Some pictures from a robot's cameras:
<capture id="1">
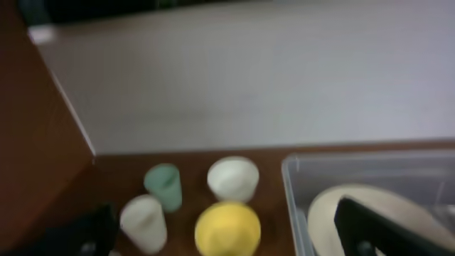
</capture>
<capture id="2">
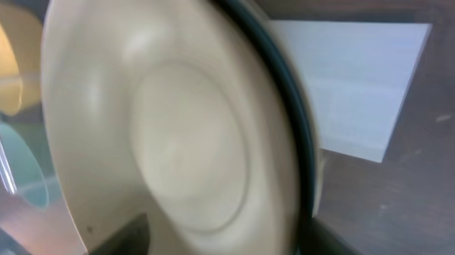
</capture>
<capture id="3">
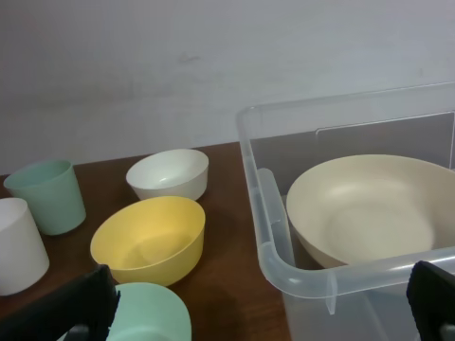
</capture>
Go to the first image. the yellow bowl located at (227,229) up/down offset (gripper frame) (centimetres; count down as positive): +31.8
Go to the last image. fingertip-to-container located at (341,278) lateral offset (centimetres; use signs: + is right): +4.0
